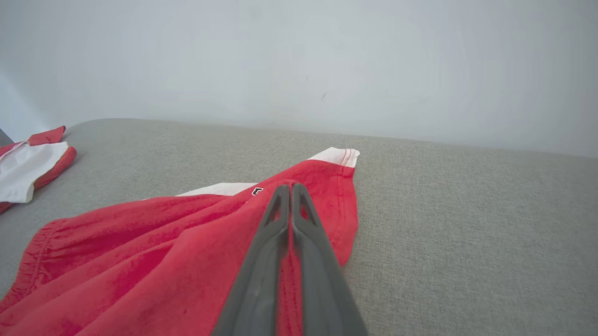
Operator: Checking: how far is the garment at column 140, row 242 from the surface at column 89, row 49?
Robot: Best guess: 653 mm.
Operator: Checking: how far is the surface at column 420, row 230 from the surface at column 46, row 124?
Robot: Best guess: 1249 mm.
Operator: Checking: how far is the surface at column 102, row 152 from the surface at column 321, row 160?
Robot: Best guess: 353 mm.
Operator: Checking: how far is the surface at column 333, row 77 from the surface at column 159, row 80?
Robot: Best guess: 415 mm.
Operator: the garment at column 140, row 242 further from lens than the surface at column 89, row 49
Reply YES or NO.
Robot: NO.
Operator: Is the surface at column 321, row 160 or is the surface at column 102, row 152 the farther one from the camera?
Robot: The surface at column 102, row 152 sits farther back.
